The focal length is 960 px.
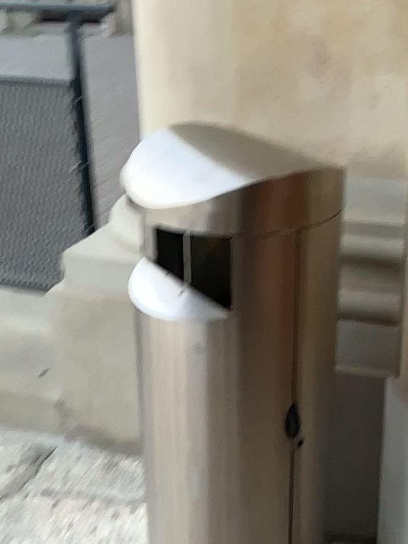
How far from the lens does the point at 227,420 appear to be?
1746 mm

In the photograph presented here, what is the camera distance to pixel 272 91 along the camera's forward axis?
2.15 metres

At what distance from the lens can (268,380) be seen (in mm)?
1721

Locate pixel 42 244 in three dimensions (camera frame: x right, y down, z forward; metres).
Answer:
(-0.52, -0.08, 3.16)

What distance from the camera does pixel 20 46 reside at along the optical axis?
2.98 m

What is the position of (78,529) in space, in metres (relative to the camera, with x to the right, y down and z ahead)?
(-0.32, 0.65, 2.40)

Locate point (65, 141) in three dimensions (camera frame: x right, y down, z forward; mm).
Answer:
(-419, -392, 2988)

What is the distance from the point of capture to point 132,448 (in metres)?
2.72

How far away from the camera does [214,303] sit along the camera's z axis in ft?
5.77

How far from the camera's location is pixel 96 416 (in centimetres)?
275

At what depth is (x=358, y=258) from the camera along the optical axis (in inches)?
83.8

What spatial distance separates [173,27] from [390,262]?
2.64ft

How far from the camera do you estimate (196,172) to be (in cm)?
166
